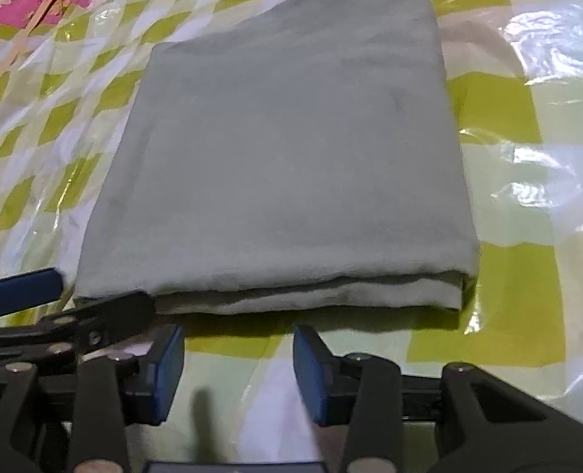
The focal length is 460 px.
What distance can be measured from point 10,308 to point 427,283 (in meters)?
0.185

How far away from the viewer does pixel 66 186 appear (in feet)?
1.127

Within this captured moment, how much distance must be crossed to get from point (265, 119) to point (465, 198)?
0.308 ft

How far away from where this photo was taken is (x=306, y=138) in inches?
7.40

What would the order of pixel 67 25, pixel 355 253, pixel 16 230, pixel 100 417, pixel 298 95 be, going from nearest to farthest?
1. pixel 100 417
2. pixel 355 253
3. pixel 298 95
4. pixel 16 230
5. pixel 67 25

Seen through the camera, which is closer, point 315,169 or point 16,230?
point 315,169

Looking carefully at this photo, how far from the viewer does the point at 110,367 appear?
0.085 m

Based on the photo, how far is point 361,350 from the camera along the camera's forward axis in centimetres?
16.3

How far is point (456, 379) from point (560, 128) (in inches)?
6.09

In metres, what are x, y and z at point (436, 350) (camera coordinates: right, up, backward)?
(0.050, -0.039, -0.151)

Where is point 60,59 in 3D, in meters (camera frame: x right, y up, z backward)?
(-0.322, 0.253, -0.568)

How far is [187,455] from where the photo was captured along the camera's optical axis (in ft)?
0.559

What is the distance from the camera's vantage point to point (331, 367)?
3.98 inches

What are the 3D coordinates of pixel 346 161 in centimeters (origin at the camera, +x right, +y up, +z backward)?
(2.1, 2.9, -17.7)

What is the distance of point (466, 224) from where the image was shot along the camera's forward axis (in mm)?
154

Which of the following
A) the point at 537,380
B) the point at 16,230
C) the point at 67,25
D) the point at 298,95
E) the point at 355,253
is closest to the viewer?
the point at 537,380

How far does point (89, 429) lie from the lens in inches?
2.49

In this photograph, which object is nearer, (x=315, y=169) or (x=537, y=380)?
(x=537, y=380)

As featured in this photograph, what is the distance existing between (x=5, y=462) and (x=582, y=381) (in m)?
0.150

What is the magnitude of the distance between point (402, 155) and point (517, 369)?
0.294 ft

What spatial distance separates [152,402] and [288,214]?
0.337 feet

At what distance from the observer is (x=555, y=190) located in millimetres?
166

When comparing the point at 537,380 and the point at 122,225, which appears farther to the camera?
the point at 122,225
